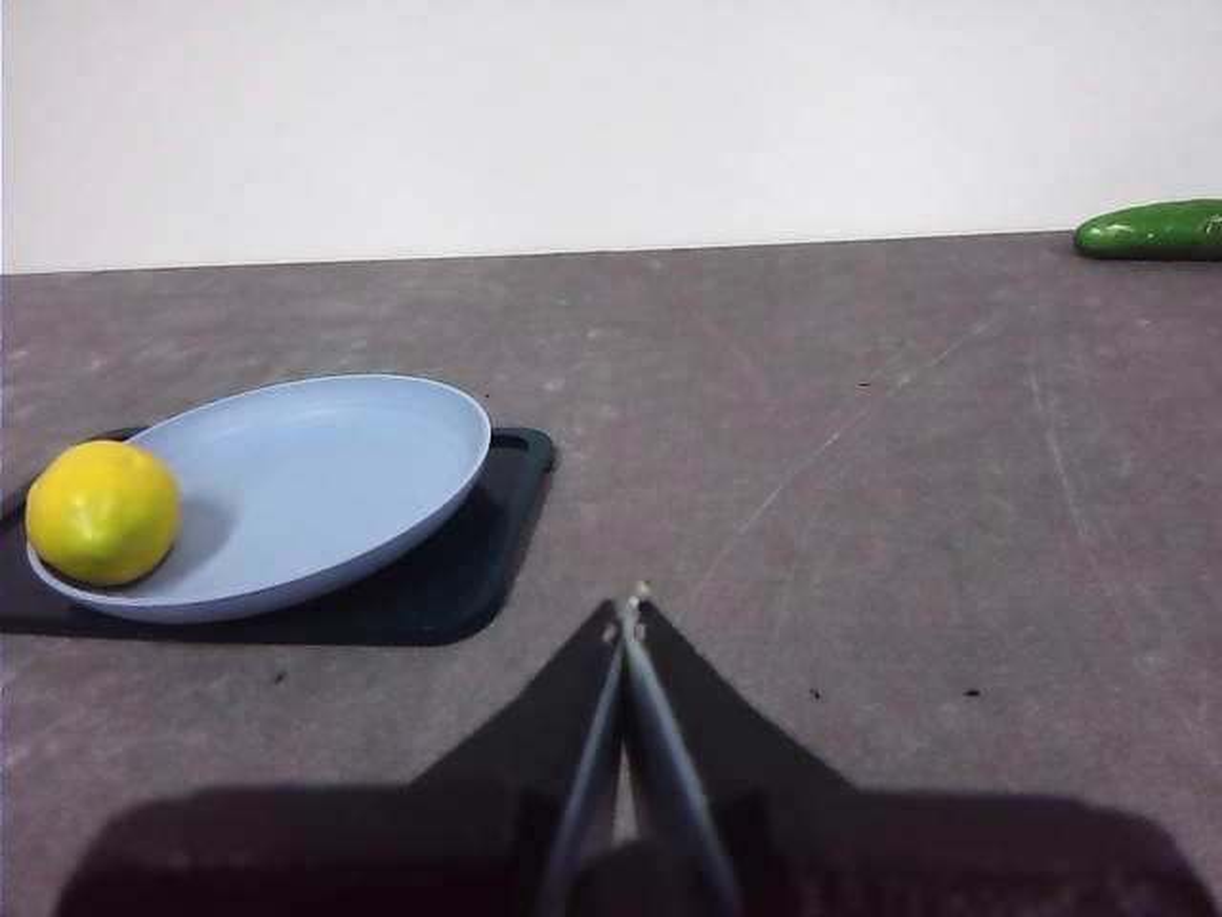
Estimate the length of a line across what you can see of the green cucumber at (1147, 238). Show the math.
Real size ≈ 4.2 cm
Endpoints: (1147, 205), (1147, 258)
Size in pixels = 258 − 205 = 53 px
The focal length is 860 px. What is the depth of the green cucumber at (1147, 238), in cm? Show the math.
Distance = focal length × real size ÷ size in pixels = 860 × 4.2 ÷ 53 = 68.2 cm
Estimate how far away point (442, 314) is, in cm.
65.5
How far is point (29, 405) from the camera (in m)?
0.553
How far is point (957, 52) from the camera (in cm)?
67.7
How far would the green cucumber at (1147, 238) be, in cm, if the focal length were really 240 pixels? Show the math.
Distance = focal length × real size ÷ size in pixels = 240 × 4.2 ÷ 53 = 19.0 cm
